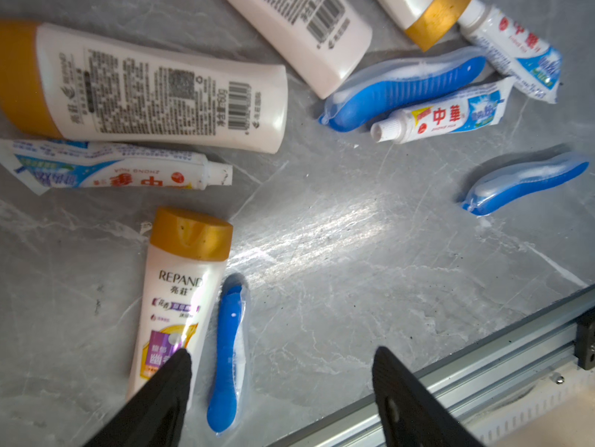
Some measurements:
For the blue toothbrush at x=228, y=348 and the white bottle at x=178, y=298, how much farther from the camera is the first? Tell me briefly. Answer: Just about 29 mm.
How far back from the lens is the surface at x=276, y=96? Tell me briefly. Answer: Close to 114 mm.
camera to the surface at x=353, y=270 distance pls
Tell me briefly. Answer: Somewhere near 189 mm.
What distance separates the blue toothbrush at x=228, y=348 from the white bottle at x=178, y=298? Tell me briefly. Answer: Straight line: 52 mm.
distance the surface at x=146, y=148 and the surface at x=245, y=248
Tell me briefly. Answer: It comes to 77 mm.
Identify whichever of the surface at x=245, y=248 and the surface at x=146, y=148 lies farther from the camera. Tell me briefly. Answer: The surface at x=245, y=248 is the farther one.
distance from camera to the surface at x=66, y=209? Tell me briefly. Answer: I'd say 126 mm.
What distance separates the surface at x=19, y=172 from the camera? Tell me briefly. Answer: Maybe 109 mm.
